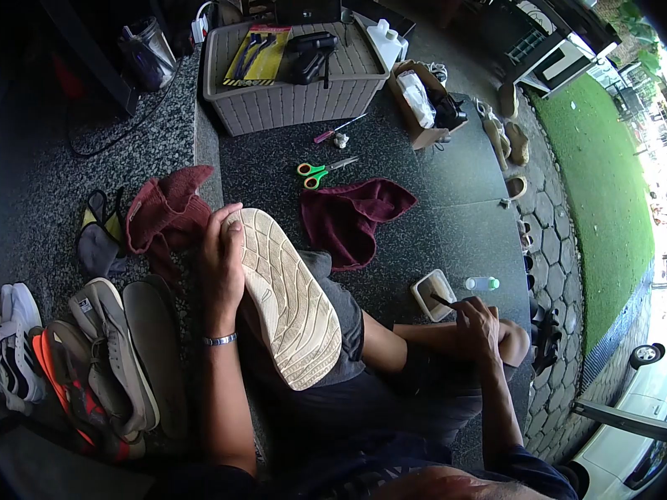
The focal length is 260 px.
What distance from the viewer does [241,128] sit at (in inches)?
21.07

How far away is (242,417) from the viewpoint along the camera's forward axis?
0.299 metres

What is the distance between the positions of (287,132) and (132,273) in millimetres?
472

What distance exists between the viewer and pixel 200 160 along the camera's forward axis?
0.408 metres

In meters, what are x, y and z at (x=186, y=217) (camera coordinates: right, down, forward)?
(-0.221, -0.051, 0.341)

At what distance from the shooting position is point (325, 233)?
0.551 meters

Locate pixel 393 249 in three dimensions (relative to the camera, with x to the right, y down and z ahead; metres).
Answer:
(0.139, -0.002, 0.590)

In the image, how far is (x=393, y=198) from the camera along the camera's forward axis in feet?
1.923

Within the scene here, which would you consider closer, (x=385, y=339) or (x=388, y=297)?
(x=385, y=339)

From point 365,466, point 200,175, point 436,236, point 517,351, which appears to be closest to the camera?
point 365,466

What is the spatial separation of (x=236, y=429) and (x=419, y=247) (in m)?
0.539

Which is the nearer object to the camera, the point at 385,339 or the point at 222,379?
the point at 222,379

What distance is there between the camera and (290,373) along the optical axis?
0.322m

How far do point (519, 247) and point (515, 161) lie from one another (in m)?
0.516

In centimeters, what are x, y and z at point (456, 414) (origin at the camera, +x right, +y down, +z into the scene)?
(25.5, 33.7, 40.5)

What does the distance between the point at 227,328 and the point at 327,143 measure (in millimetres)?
482

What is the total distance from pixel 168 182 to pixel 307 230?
307 millimetres

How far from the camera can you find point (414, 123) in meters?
0.621

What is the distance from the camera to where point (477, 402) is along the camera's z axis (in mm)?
425

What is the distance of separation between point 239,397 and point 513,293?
96.6 centimetres

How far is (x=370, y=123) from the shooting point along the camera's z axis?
0.624 m

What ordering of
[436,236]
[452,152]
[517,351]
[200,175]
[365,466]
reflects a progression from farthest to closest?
[452,152] → [436,236] → [517,351] → [200,175] → [365,466]

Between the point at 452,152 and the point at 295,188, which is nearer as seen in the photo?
the point at 295,188
